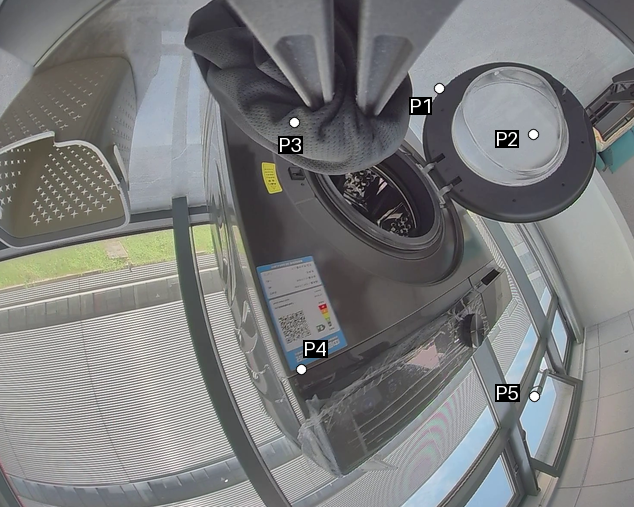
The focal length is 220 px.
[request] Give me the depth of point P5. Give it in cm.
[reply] 128.8
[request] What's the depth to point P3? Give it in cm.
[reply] 7.6
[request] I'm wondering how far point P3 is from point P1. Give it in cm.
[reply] 105.8
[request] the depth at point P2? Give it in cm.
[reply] 33.0
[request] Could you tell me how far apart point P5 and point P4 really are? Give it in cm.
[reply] 261.2
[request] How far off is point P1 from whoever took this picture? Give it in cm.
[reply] 71.9
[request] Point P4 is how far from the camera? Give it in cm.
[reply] 20.6
